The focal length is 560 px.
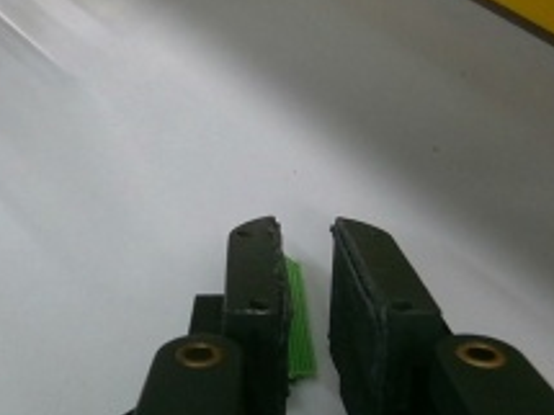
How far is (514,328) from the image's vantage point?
4.38 inches

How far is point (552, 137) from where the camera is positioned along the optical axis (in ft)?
0.43

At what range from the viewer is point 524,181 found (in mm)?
127

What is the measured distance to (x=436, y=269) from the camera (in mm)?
118

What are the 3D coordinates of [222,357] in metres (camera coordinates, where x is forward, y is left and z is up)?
(0.067, 0.007, -0.018)

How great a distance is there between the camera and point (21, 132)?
5.53 inches

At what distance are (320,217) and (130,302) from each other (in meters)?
0.04

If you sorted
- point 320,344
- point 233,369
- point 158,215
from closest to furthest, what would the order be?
point 233,369 < point 320,344 < point 158,215

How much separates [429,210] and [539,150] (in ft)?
0.10

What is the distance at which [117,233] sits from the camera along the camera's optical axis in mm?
126

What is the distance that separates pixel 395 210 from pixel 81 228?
0.07 meters

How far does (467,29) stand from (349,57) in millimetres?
32

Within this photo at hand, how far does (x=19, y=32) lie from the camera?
157mm

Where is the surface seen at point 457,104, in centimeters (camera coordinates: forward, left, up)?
(13.8, -4.4, 2.5)

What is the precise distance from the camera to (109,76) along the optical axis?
0.15 metres

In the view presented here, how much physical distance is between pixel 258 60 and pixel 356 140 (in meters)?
0.04

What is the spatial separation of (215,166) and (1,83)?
6.6cm

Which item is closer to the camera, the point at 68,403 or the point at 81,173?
the point at 68,403

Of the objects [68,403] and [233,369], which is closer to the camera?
[233,369]

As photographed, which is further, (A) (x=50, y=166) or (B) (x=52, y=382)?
(A) (x=50, y=166)

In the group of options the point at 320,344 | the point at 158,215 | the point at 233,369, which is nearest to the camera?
the point at 233,369

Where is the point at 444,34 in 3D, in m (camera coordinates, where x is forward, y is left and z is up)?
(0.149, -0.044, 0.045)

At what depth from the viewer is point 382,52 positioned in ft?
0.48
